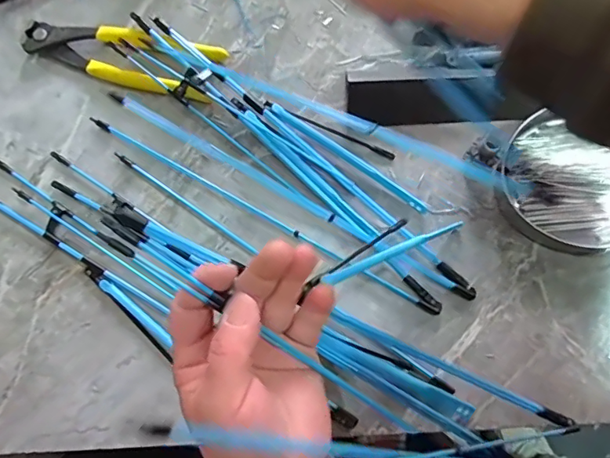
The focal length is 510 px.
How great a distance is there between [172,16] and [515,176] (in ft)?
1.031

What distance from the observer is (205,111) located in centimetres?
40.9

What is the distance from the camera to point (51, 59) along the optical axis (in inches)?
16.70

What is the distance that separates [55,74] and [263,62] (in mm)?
174

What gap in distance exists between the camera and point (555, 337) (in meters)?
0.368

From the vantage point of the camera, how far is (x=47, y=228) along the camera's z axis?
384mm

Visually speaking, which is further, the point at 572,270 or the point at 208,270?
the point at 572,270

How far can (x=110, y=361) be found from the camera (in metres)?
0.366

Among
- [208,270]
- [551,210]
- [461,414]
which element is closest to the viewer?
[208,270]

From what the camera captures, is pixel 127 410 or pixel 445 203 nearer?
pixel 127 410

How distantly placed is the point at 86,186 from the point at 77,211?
21 millimetres

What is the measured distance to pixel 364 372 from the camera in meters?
0.318

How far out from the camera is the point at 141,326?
0.365 meters

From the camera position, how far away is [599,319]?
1.220 ft

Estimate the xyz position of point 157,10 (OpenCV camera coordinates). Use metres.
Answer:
(-0.127, -0.189, 0.437)

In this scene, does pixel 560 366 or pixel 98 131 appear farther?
pixel 98 131

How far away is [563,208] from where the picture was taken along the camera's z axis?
38.3 centimetres

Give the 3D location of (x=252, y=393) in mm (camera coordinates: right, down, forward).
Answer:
(-24, 75, 232)

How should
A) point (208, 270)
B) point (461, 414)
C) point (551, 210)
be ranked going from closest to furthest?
point (208, 270) < point (461, 414) < point (551, 210)

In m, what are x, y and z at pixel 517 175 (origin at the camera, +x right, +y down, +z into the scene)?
(0.162, -0.041, 0.388)

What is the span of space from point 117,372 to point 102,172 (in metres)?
0.153

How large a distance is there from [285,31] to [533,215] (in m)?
0.251

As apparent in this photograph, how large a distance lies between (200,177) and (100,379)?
164 mm
